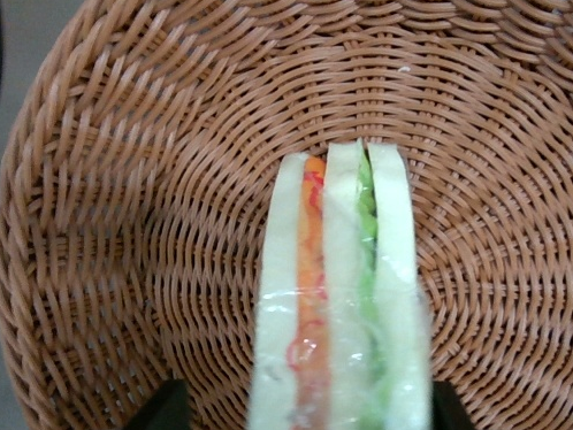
which way does the plastic-wrapped triangular sandwich move in the image to get to the round reddish-brown wicker basket at (525, 175), up or down?
Up.

Which side of the image would the round reddish-brown wicker basket at (525, 175) move toward on its way to the plastic-wrapped triangular sandwich, the left or the right?
Left.

